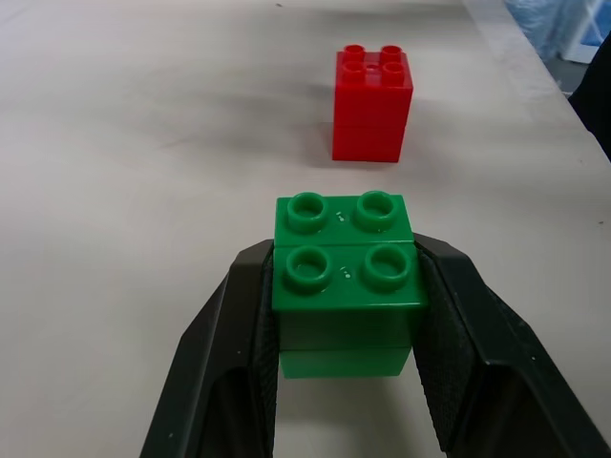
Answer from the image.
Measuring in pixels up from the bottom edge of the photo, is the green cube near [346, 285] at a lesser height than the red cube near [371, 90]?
yes
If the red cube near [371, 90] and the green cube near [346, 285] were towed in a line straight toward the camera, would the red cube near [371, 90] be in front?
no
